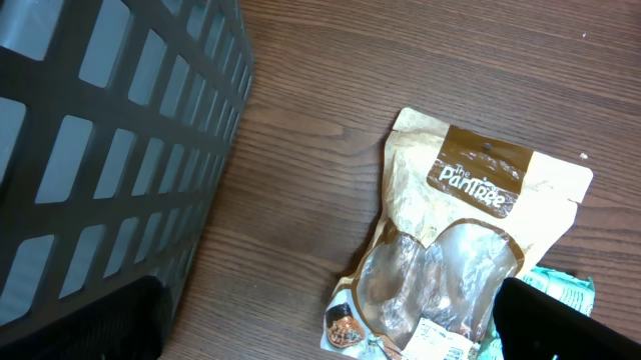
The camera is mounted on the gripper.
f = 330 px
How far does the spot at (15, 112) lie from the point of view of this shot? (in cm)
8 cm
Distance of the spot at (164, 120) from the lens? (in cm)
15 cm
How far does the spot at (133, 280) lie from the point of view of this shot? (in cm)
18 cm
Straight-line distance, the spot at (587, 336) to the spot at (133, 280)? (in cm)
19 cm
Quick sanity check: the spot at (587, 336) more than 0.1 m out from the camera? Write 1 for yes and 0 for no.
0
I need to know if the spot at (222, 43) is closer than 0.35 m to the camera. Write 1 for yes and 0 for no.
1
